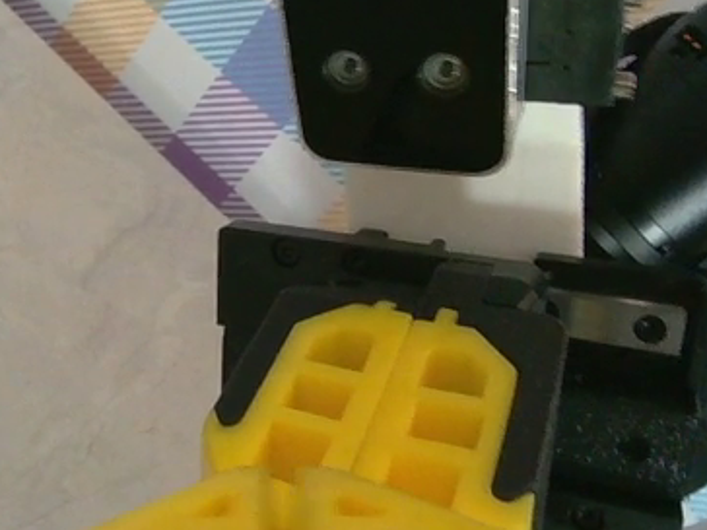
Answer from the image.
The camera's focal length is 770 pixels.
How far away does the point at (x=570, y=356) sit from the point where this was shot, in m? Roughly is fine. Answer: 0.16 meters.
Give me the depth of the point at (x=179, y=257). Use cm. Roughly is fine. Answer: 64 centimeters.
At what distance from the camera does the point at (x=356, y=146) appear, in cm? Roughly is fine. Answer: 15 centimeters.
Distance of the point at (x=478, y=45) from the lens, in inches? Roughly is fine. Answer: 5 inches.
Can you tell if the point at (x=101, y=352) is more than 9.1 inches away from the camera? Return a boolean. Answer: True
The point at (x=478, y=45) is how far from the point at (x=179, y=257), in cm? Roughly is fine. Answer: 54 centimeters.
